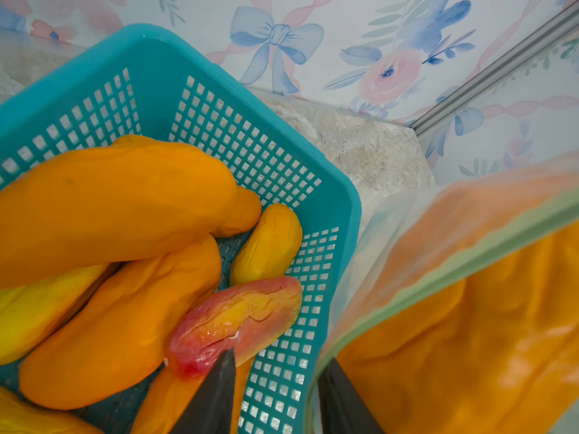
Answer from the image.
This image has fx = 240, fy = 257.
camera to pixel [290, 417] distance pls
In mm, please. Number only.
180
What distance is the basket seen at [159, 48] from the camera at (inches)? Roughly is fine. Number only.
8
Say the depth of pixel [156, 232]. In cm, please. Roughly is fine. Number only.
15
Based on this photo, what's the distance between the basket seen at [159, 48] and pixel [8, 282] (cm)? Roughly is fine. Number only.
19
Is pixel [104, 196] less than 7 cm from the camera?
No.
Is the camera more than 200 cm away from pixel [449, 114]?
No.
